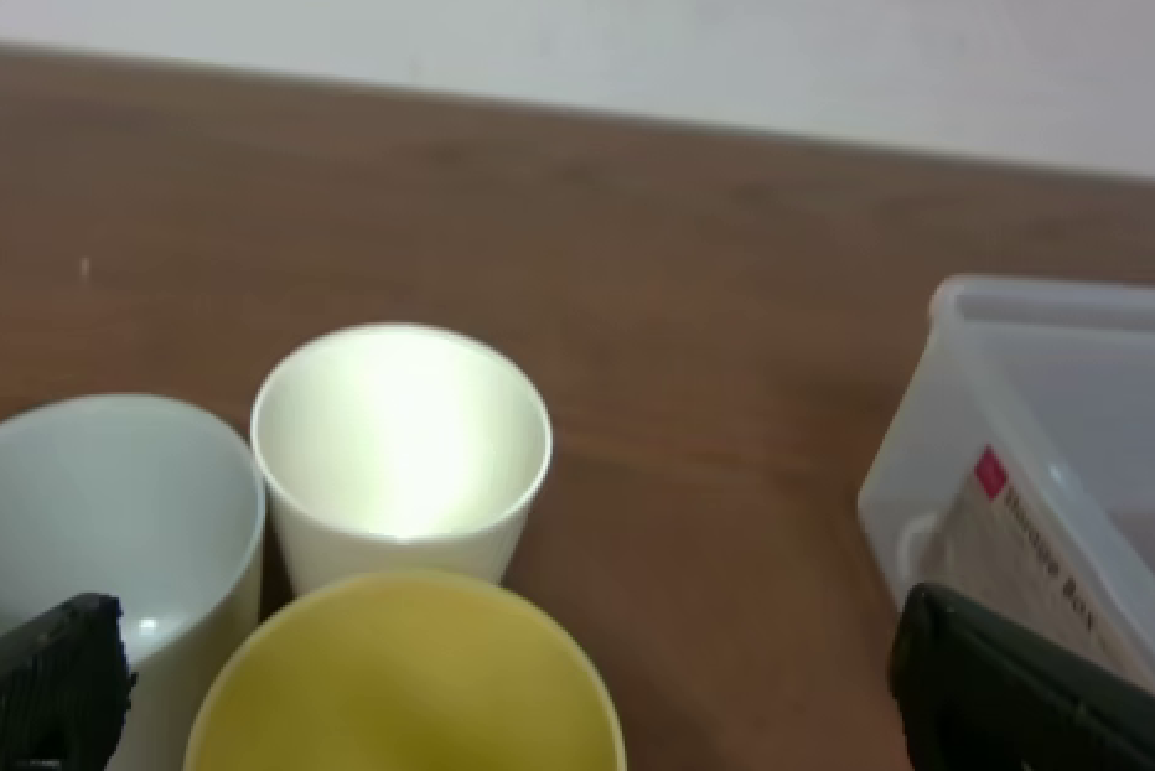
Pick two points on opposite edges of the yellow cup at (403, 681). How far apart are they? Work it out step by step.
True size ~ 7.3 cm
Edge pixels: (214, 681), (601, 681)
Size in the image = 601 - 214 = 387 px
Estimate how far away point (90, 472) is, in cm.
20.9
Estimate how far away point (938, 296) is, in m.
0.26
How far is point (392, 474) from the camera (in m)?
0.25
